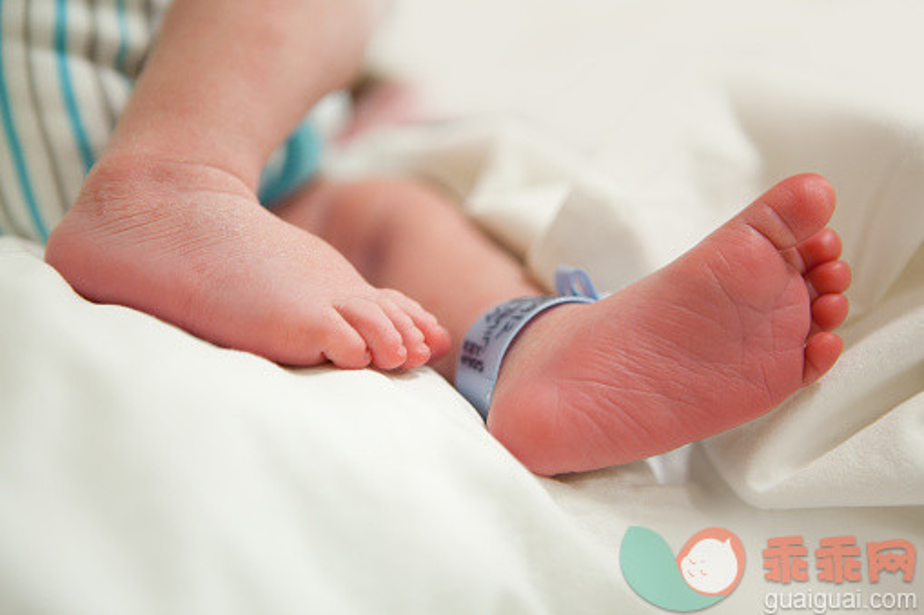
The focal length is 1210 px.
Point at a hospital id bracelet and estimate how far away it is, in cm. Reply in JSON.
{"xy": [505, 332], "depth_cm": 23.7}
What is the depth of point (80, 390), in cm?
19.3
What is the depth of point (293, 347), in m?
0.22
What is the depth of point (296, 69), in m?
0.26
